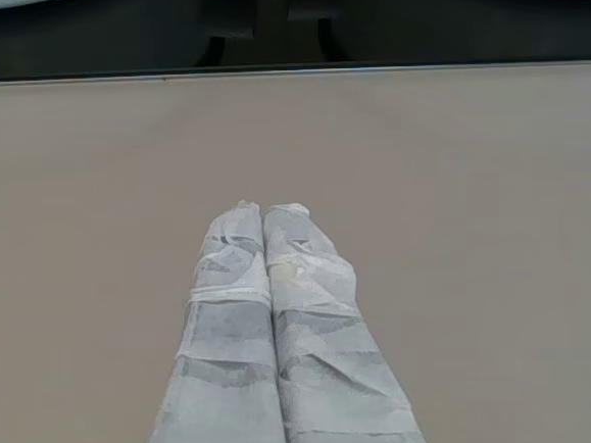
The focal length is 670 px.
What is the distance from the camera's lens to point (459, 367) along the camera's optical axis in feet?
0.91

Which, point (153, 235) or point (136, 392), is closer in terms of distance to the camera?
point (136, 392)

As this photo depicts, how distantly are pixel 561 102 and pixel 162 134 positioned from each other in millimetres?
223

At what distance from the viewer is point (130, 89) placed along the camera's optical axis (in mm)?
390

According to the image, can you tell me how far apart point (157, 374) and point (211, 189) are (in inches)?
4.36

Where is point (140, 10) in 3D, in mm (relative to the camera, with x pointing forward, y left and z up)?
(447, 105, 142)

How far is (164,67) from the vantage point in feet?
1.33

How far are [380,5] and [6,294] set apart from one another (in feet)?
1.01

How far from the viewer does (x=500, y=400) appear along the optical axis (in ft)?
0.88

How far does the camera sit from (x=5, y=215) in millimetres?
316

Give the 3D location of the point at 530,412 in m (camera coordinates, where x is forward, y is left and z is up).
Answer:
(0.264, -0.089, -0.074)

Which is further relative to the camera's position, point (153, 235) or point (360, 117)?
point (360, 117)

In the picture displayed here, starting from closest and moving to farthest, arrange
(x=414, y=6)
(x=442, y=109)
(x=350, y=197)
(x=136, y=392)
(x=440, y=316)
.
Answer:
(x=136, y=392)
(x=440, y=316)
(x=350, y=197)
(x=442, y=109)
(x=414, y=6)

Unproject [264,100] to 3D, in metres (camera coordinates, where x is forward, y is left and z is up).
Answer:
(0.388, 0.019, 0.069)

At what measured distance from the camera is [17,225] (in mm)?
312

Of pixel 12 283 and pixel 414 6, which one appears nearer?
pixel 12 283

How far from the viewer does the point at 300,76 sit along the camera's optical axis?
0.41m

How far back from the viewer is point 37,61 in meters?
0.41

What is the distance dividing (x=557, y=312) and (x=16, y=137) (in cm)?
28.6

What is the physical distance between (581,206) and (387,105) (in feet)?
0.38

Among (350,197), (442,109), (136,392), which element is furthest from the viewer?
(442,109)

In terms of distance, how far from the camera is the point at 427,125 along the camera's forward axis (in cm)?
38.0

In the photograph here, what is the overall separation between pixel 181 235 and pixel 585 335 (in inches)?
7.11
